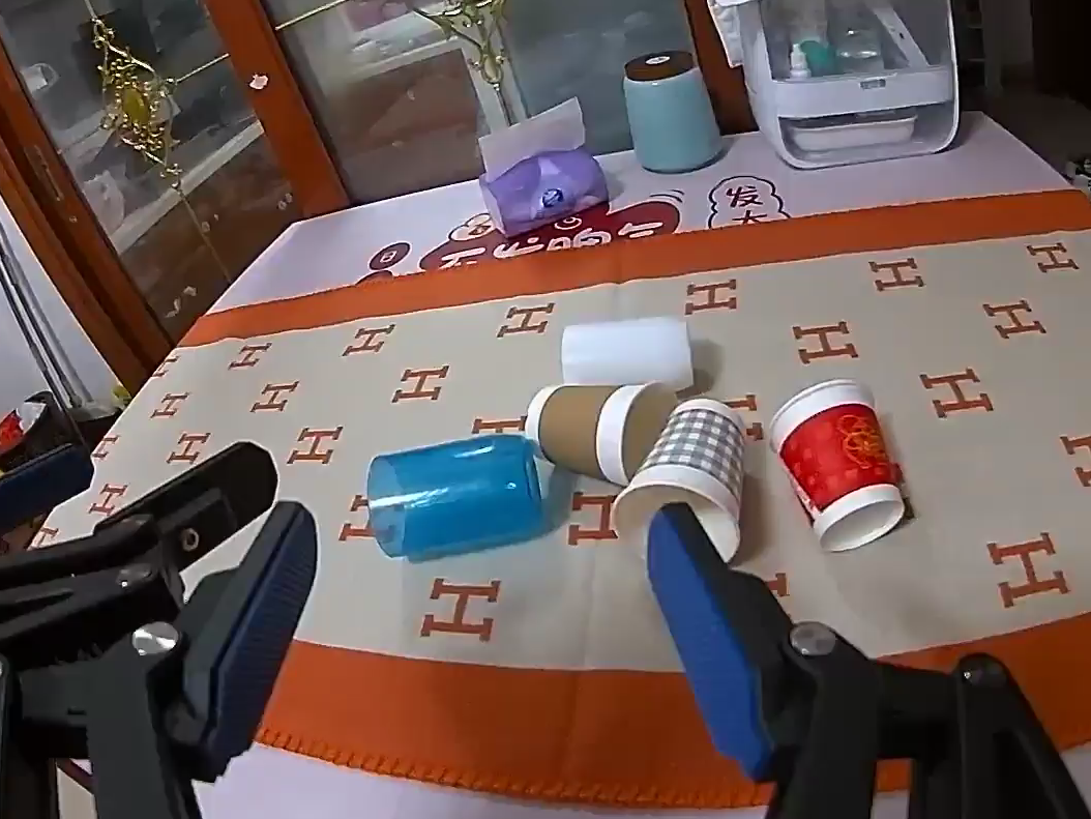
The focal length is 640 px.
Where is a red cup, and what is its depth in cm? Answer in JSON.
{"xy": [827, 430], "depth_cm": 30.1}
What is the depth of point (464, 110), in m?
0.903
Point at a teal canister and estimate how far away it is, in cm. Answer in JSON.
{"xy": [672, 121], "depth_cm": 69.3}
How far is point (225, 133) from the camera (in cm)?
105.4
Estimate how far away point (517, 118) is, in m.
0.898
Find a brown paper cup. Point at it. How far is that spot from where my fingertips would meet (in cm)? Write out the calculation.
Where the fingertips would meet: pixel (486, 521), depth ~ 12.9 cm
Brown paper cup: pixel (591, 430), depth ~ 36.7 cm
Forward = object depth - fingertip depth = 36.7 - 12.9 = 23.8 cm
Right of the fingertips ~ 6.4 cm
Down from the fingertips ~ 1.2 cm
Total distance = sqrt(forward**2 + right**2 + down**2) = sqrt(23.8**2 + 6.4**2 + 1.2**2) = 24.7 cm
